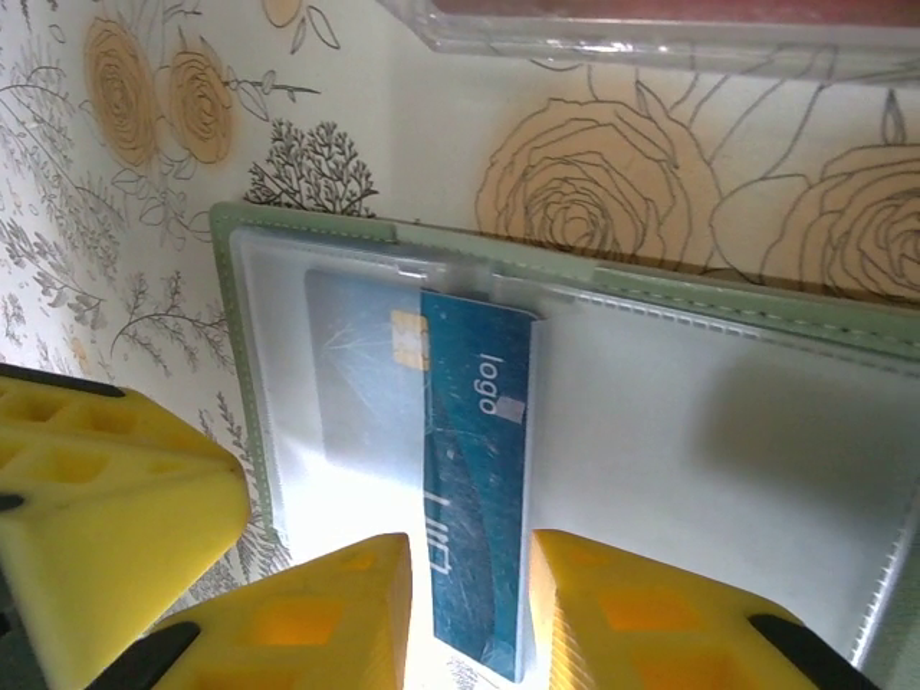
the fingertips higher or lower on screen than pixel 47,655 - higher
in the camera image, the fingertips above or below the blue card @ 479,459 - below
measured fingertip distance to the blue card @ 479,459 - 2.2 cm
